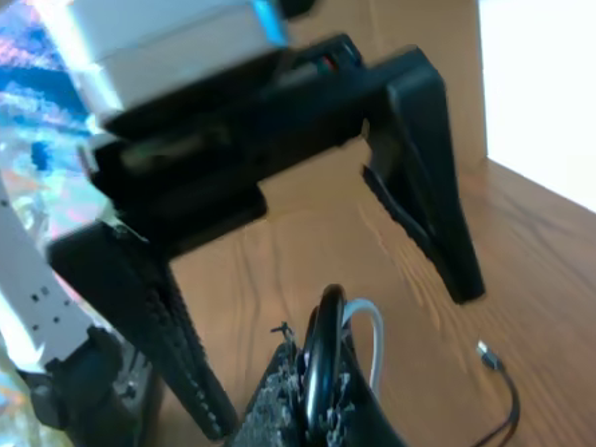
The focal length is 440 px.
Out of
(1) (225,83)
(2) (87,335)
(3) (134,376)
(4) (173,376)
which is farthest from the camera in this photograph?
(3) (134,376)

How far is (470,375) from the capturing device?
0.491 meters

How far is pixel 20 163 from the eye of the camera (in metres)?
0.924

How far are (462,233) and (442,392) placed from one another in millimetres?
398

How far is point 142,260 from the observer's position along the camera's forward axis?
0.485ft

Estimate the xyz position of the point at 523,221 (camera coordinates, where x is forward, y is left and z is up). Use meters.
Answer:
(0.749, -0.393, 0.004)

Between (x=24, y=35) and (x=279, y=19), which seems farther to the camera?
(x=24, y=35)

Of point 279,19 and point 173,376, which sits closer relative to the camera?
point 279,19

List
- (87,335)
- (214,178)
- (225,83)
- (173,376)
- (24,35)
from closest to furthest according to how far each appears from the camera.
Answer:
(225,83) → (173,376) → (214,178) → (87,335) → (24,35)

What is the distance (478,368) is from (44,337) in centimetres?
45.3

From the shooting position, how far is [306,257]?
0.817m

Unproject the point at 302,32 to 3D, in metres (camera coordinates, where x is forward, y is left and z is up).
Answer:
(0.879, -0.008, 0.388)

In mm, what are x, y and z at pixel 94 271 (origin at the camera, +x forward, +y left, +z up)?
(127, 59, -14)

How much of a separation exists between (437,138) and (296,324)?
21.19 inches

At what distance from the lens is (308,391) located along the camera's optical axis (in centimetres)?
7.2

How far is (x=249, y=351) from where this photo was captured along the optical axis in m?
0.621

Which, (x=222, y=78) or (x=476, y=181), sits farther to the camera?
(x=476, y=181)

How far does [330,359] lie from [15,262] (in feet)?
1.271

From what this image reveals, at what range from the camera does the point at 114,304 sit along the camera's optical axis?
5.05 inches

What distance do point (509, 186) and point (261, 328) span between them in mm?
585

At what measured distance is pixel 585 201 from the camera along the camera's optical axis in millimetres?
743

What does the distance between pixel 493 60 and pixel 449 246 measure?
3.048ft

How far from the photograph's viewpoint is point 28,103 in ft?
2.887
